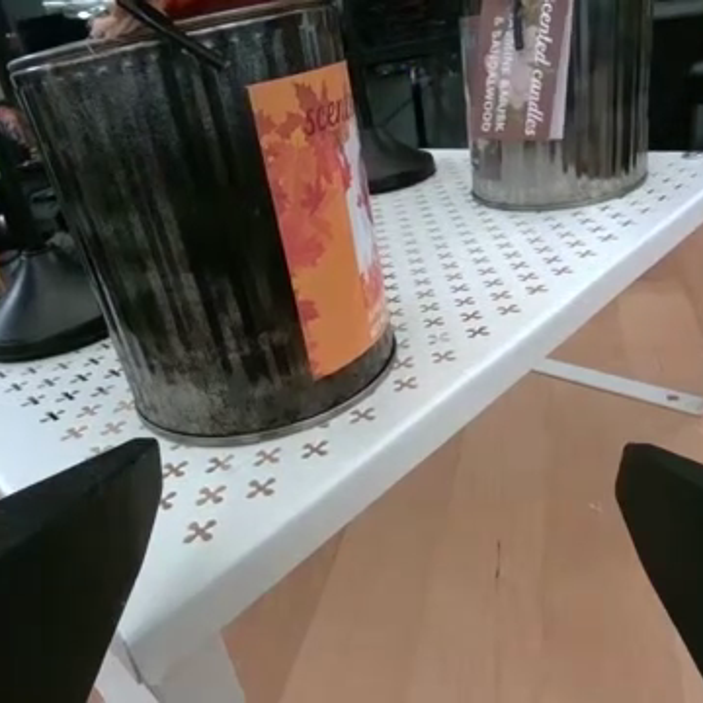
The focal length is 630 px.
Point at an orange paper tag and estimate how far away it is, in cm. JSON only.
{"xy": [303, 104], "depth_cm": 12.5}
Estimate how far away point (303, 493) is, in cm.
13.1
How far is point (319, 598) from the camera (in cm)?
28.7
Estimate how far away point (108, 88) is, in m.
0.117
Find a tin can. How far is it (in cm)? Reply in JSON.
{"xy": [202, 155], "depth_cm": 12.1}
